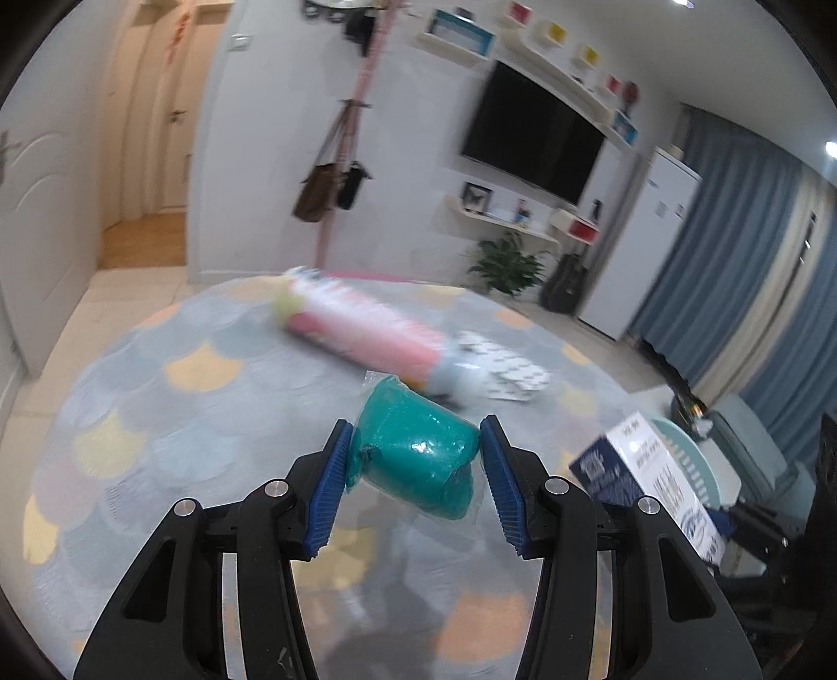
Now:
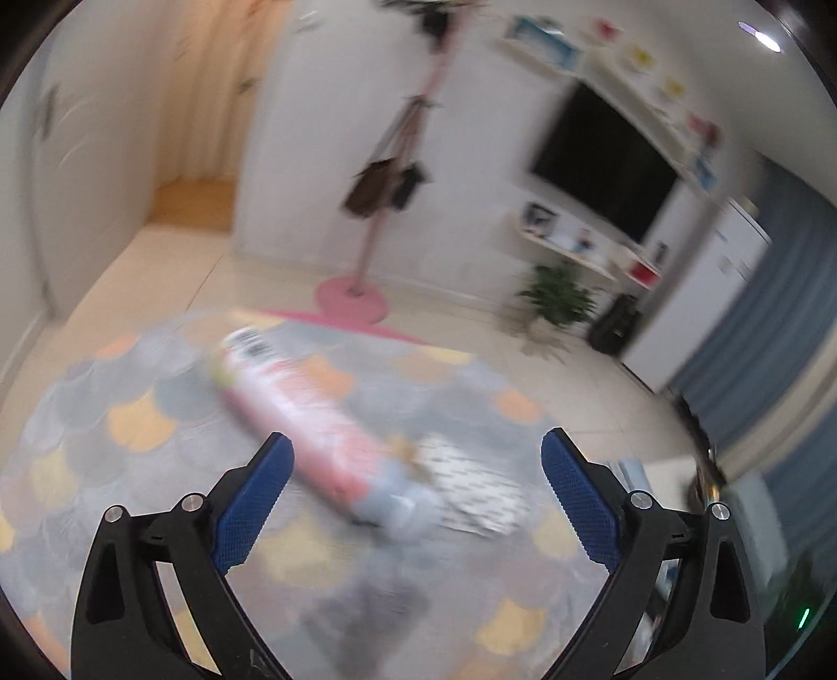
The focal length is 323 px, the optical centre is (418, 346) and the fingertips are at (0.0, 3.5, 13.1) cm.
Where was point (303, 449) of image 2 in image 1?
[377, 339]
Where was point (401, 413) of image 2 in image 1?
[431, 323]
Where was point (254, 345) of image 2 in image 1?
[314, 274]
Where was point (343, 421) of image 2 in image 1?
[403, 316]
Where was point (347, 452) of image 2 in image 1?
[417, 331]
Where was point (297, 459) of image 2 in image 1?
[373, 349]
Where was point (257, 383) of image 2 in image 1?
[326, 297]
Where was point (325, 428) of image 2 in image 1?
[394, 317]
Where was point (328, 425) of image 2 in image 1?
[395, 316]
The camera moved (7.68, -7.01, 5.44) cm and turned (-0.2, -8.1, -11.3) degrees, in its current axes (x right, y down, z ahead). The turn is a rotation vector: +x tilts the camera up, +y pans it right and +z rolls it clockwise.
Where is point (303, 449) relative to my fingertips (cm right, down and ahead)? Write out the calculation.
Same point in image 1: (377, 339)
Lens distortion: too large to triangulate
Depth ≈ 17.5 cm
Right of the camera ≈ -6.8 cm
Down from the camera ≈ 6.1 cm
Offset = (right, down, depth) − fingertips = (-6.8, 6.1, 17.5) − (0.0, 3.5, 13.1) = (-6.8, 2.6, 4.4) cm
Between the fingers? no
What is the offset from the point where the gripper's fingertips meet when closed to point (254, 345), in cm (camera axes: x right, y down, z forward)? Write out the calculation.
Same point in image 1: (314, 274)
Lens distortion: too large to triangulate
Depth ≈ 20.7 cm
Right of the camera ≈ -11.6 cm
Down from the camera ≈ -0.1 cm
Offset = (right, down, depth) − fingertips = (-11.6, -0.1, 20.7) − (0.0, 3.5, 13.1) = (-11.6, -3.6, 7.6) cm
Between the fingers? no
